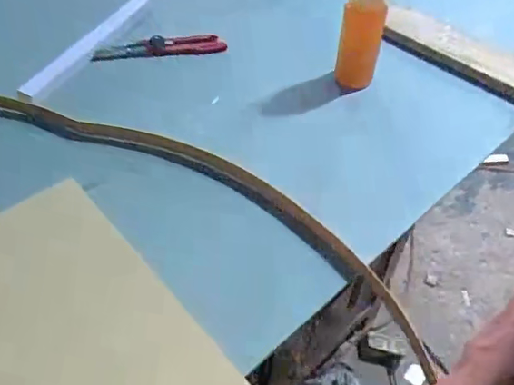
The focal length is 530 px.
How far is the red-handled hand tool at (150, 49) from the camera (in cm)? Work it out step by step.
Opposite edges: (94, 52), (227, 44)
Real size across the view ≈ 20.6 cm
Size in the image = √((227 - 94)² + (52 - 44)²) = 133 px
Depth = focal length × real size / size in the image = 530 × 20.6 / 133 = 82.1 cm
